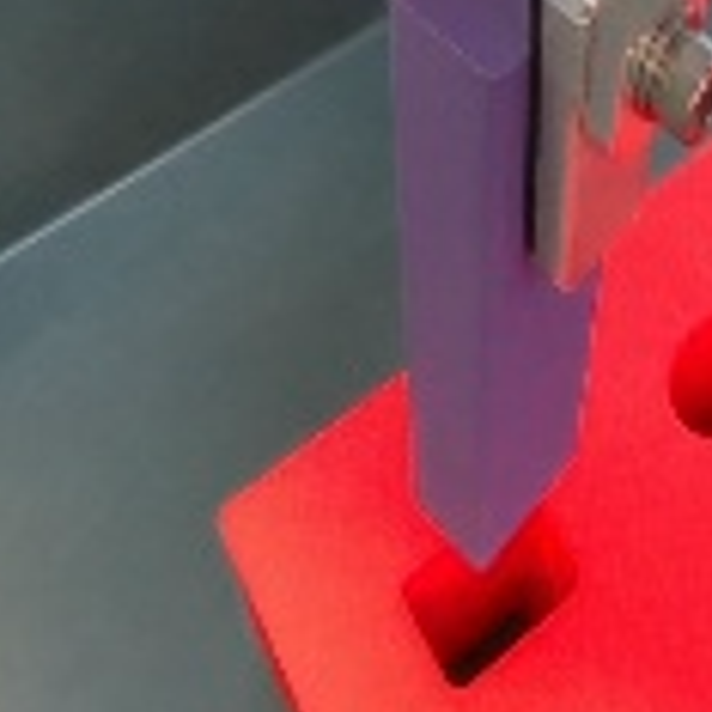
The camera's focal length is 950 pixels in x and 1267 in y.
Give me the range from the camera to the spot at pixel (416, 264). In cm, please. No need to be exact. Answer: ~16 cm
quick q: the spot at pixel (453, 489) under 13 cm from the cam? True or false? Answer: False
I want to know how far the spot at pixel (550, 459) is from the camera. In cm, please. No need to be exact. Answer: ~20 cm
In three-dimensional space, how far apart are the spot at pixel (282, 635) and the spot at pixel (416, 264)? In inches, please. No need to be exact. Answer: ~3 in
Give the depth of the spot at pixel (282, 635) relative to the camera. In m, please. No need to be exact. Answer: ~0.21 m
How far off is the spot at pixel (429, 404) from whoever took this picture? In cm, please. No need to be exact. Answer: ~18 cm
